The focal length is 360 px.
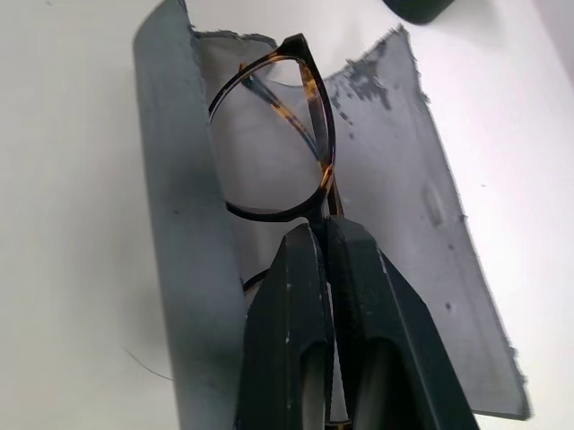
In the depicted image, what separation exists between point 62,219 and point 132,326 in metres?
0.040

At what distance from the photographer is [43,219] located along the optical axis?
107mm

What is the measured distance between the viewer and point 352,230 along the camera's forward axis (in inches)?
3.26

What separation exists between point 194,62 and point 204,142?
2.8 cm

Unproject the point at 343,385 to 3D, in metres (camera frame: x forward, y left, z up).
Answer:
(0.068, -0.012, -0.033)

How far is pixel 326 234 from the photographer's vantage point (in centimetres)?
8.8

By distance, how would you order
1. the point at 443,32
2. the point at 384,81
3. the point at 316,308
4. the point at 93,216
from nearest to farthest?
the point at 316,308
the point at 93,216
the point at 384,81
the point at 443,32

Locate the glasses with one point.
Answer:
(284, 135)

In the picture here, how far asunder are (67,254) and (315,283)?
0.081 meters

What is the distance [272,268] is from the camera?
7.5cm

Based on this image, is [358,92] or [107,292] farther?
[358,92]

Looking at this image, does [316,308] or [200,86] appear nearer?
[316,308]

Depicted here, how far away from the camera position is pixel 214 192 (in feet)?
0.295

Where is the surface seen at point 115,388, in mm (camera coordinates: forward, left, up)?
(100, 48, -50)

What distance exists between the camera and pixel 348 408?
0.067 m

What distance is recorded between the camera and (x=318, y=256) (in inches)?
3.04

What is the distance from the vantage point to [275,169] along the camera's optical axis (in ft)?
0.455

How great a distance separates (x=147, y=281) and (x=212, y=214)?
4.1cm
